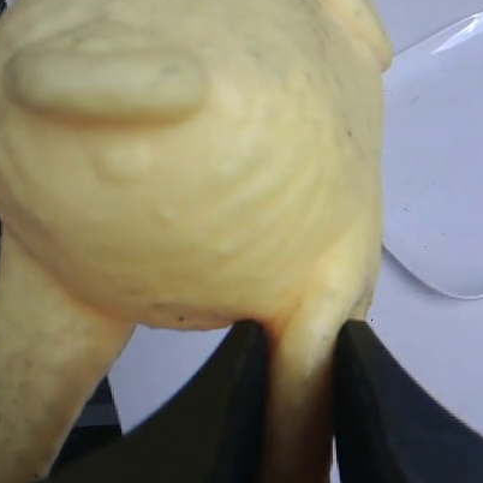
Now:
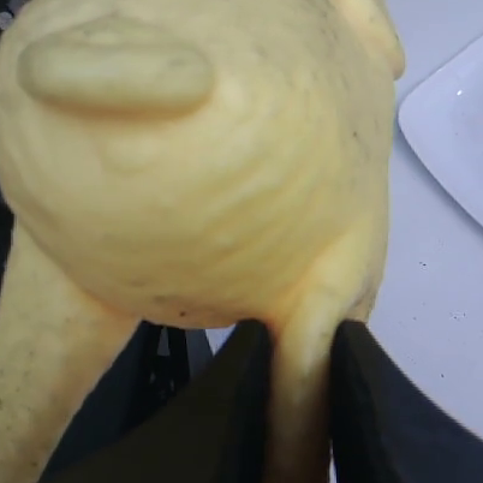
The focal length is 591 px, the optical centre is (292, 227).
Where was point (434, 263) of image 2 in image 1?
hidden
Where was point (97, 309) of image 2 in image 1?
moved
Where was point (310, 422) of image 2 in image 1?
moved
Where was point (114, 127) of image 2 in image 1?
moved
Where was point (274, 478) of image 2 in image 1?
moved
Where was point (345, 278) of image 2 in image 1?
moved
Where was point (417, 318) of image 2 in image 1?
hidden
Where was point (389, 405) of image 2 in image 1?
on the gripper
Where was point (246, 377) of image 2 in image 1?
on the gripper
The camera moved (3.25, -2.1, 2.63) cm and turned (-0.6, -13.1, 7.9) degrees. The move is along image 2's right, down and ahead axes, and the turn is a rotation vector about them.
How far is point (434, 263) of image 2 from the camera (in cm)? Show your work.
Same point in image 1: hidden, so can't triangulate
Estimated depth ~ 43.4 cm
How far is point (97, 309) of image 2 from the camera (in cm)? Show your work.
Same point in image 1: it moved, so can't triangulate
Estimated depth ~ 10.9 cm
